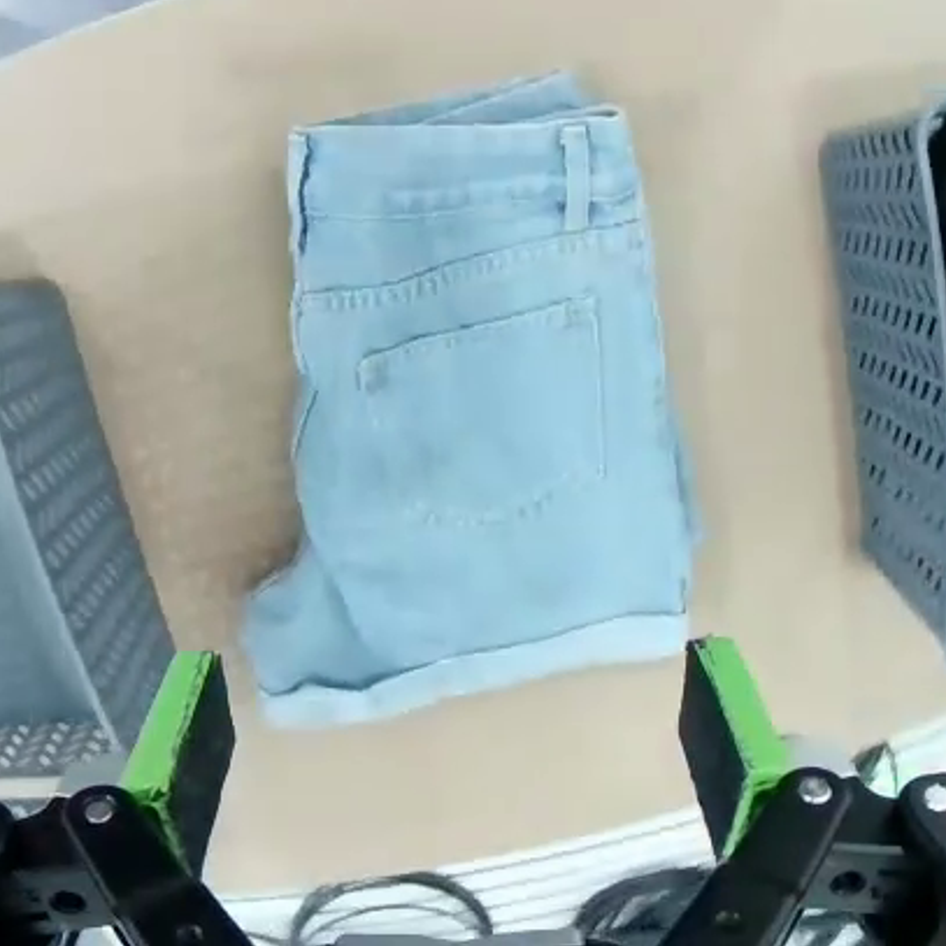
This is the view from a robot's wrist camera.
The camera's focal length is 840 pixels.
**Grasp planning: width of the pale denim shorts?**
7.7 inches

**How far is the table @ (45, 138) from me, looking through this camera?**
16.8 inches

